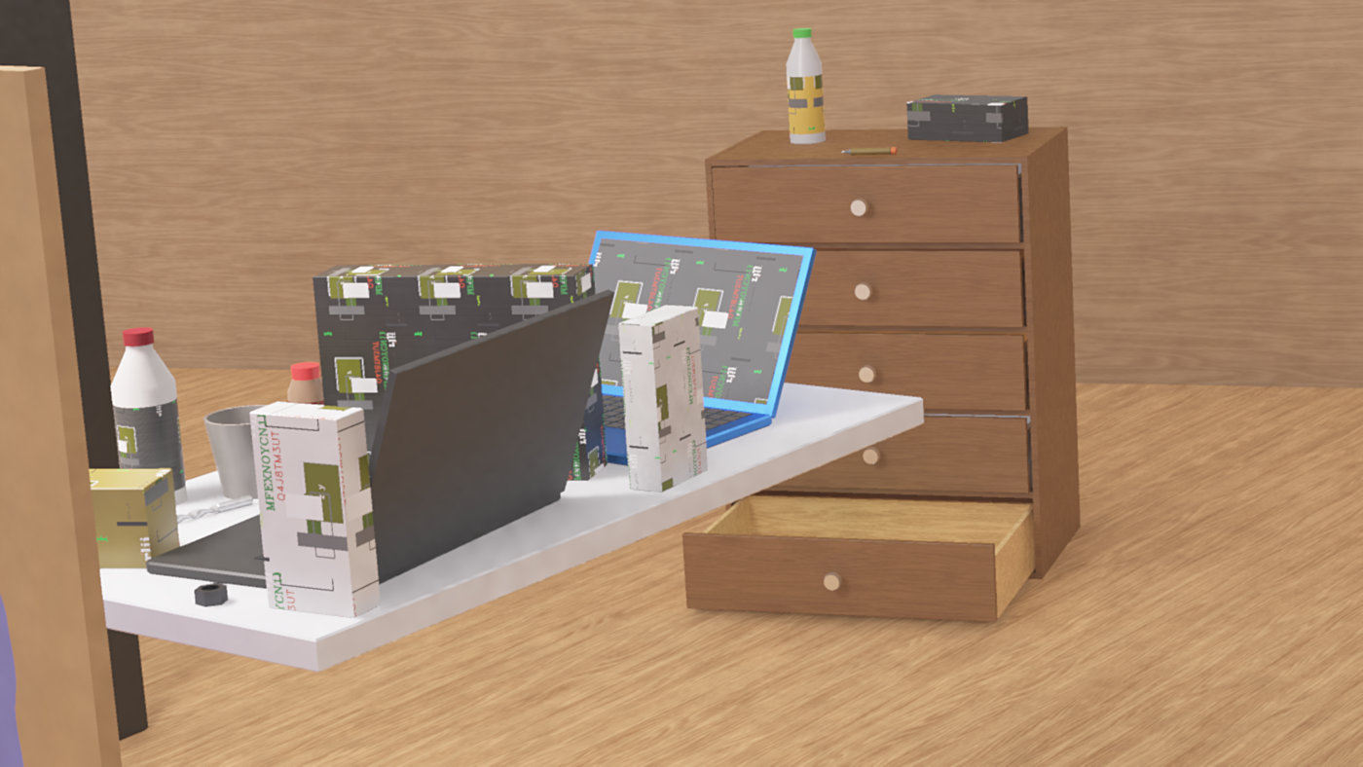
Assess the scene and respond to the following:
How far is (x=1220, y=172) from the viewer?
18.762ft

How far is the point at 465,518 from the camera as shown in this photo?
2689 mm

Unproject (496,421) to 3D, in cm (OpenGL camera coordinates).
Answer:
(-16.9, -3.5, -266.2)

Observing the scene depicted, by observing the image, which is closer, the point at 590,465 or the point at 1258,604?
the point at 590,465

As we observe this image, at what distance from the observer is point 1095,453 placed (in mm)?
5366

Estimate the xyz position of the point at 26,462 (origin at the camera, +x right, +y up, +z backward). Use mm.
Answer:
(-502, -61, -2237)

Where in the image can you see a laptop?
(452, 447)

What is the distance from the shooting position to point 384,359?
2.938 m

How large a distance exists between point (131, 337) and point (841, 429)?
2.414 feet

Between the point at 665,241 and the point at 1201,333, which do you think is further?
the point at 1201,333

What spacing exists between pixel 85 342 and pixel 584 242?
2271 millimetres

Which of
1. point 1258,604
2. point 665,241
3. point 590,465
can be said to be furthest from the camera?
point 1258,604

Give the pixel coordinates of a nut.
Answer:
(210, 595)

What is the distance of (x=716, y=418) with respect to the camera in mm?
3076

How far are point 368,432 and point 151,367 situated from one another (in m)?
0.230

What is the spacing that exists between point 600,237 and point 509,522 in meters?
0.608

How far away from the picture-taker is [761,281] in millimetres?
3136

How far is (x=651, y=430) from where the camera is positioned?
111.58 inches

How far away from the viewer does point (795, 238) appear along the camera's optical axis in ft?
15.138
